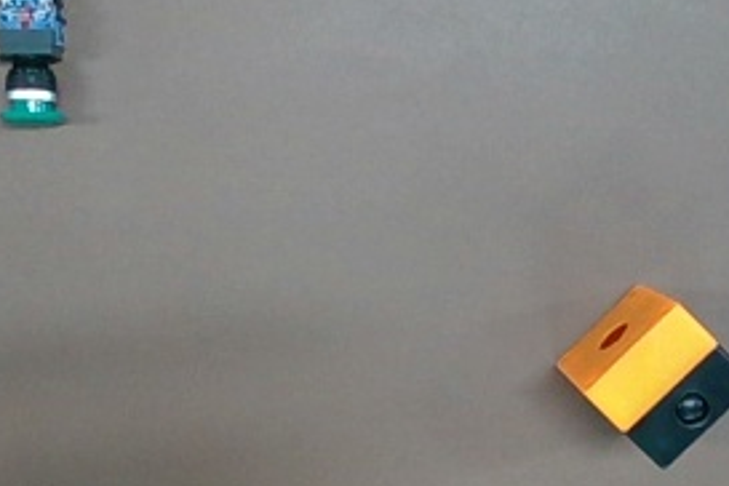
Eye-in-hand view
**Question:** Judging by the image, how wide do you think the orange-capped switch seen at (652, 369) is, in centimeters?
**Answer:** about 8.8 centimeters

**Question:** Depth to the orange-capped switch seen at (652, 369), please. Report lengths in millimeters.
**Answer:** about 567 millimeters

